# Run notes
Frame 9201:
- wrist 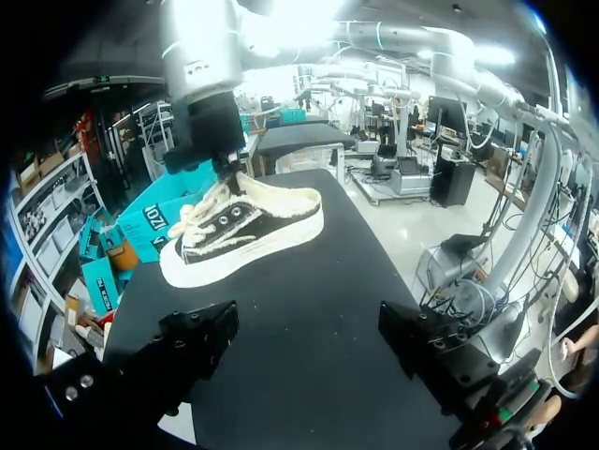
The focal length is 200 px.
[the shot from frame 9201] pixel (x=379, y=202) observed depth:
1871 millimeters
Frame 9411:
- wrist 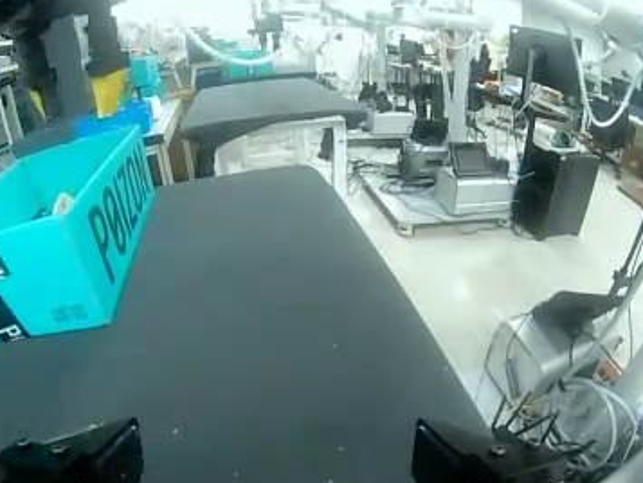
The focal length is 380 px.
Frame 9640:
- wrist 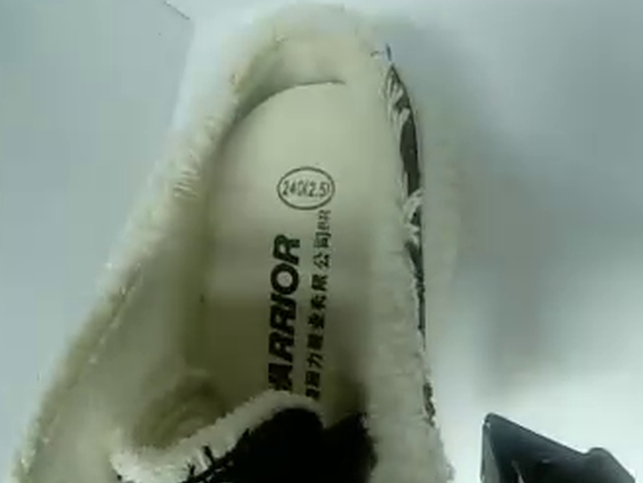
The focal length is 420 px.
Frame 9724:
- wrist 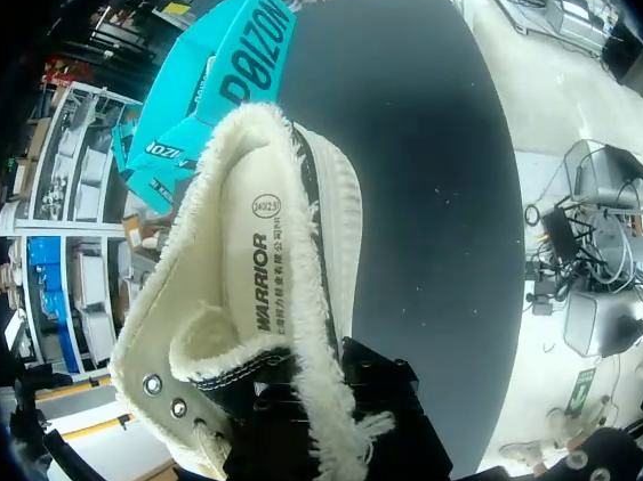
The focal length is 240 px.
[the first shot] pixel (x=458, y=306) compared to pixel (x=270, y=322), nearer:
Pixel (x=270, y=322)
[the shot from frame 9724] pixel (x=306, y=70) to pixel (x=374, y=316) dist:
426 millimeters
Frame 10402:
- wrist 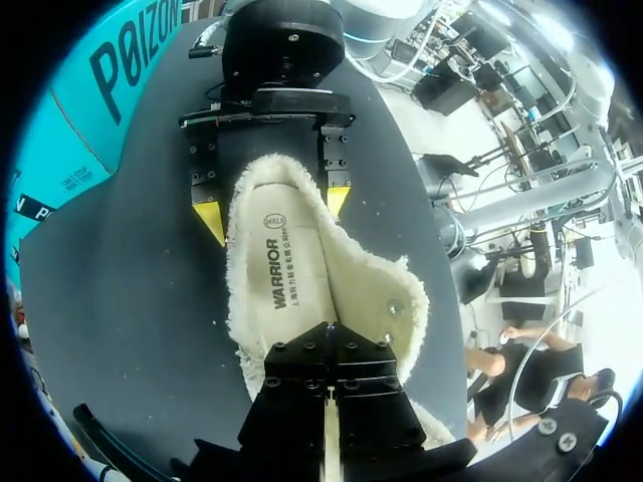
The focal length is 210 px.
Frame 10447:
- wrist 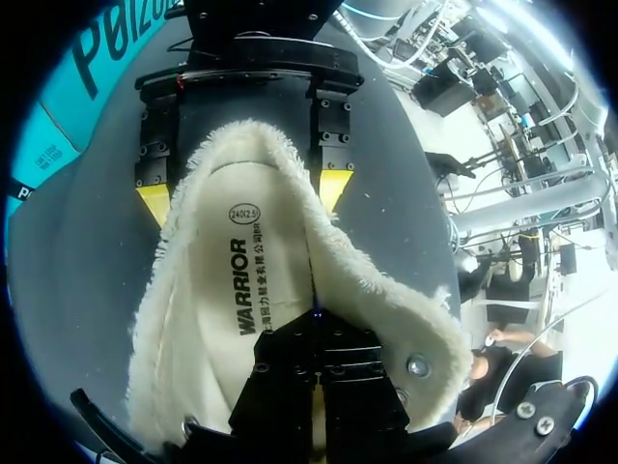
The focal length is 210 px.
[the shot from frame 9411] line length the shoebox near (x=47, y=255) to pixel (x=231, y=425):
267 millimeters
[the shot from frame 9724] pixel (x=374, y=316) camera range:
289 millimeters
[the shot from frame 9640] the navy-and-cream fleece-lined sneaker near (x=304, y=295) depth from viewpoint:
106 millimeters
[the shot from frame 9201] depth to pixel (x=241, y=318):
304 millimeters
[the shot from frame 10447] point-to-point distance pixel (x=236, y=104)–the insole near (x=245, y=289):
149 millimeters
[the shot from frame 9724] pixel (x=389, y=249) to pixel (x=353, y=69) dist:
298 millimeters
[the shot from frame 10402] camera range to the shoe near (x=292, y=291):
147 millimeters
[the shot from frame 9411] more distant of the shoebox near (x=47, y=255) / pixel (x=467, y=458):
The shoebox near (x=47, y=255)
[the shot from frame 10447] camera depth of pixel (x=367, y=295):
74 millimeters
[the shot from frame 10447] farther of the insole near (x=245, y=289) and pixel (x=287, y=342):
The insole near (x=245, y=289)
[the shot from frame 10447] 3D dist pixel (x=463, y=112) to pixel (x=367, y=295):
3623 millimeters
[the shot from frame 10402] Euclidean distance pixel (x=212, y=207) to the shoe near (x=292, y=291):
82 millimeters
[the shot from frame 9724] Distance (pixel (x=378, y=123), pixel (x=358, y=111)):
41 millimeters
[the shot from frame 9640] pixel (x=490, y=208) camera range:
118 millimeters
